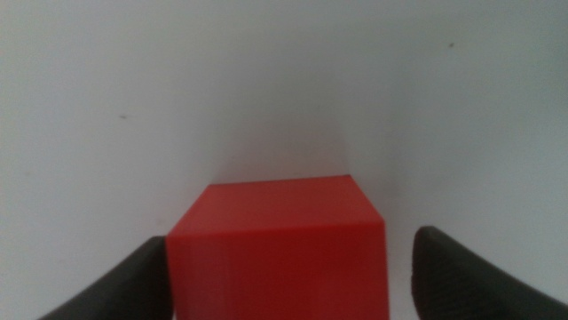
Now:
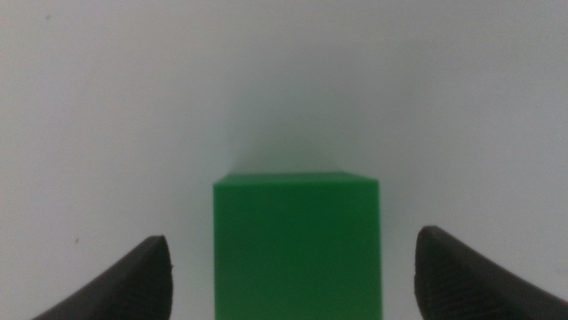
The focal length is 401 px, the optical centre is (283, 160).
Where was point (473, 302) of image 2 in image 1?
on the gripper
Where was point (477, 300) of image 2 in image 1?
on the gripper
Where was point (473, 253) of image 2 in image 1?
on the gripper
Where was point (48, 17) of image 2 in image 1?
out of view
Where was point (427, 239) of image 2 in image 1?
on the gripper
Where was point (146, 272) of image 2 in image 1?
on the gripper
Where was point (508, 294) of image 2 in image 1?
on the gripper
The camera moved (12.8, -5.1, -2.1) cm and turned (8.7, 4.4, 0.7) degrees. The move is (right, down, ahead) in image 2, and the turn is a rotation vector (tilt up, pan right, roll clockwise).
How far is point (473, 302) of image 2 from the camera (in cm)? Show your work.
Same point in image 1: it moves with the camera, so can't triangulate
Estimated depth: about 8.7 cm
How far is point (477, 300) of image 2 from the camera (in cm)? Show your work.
Same point in image 1: it moves with the camera, so can't triangulate
Estimated depth: about 8.6 cm
